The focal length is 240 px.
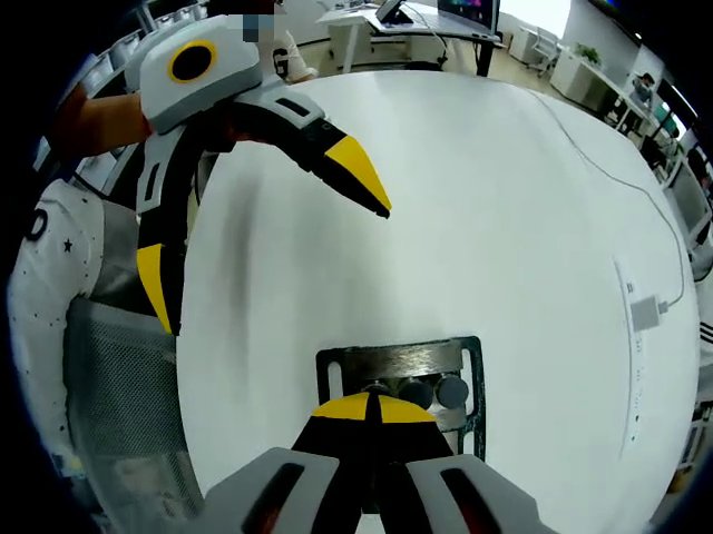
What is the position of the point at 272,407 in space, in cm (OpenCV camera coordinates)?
(-8.6, 11.4, 18.0)

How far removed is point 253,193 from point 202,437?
11.74 inches

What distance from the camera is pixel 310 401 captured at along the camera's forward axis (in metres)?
0.181

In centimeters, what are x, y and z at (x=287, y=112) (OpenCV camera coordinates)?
(-4.6, -9.8, 10.5)

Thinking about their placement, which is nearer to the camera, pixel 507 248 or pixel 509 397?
pixel 509 397

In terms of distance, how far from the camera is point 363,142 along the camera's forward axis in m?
0.261

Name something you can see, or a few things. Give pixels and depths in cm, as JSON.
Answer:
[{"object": "vials", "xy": [451, 389], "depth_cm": 11.8}]

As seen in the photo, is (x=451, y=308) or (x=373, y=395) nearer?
(x=373, y=395)

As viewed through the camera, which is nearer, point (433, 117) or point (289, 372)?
point (289, 372)

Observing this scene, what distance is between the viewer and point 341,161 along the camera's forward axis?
0.112 metres

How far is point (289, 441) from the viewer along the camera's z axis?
170 mm

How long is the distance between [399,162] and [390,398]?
0.242 metres

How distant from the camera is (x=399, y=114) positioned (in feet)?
0.912

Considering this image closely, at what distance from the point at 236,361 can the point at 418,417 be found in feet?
0.615

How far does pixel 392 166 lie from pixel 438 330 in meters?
0.184

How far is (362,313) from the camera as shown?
20.0cm

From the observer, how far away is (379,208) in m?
0.122

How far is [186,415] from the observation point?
178 millimetres
